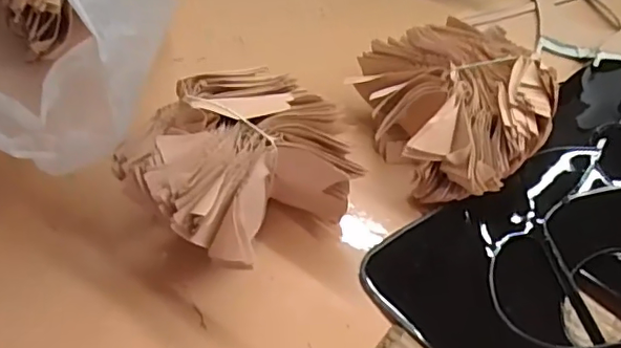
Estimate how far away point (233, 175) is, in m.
0.399
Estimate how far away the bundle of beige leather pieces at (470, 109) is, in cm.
48.5
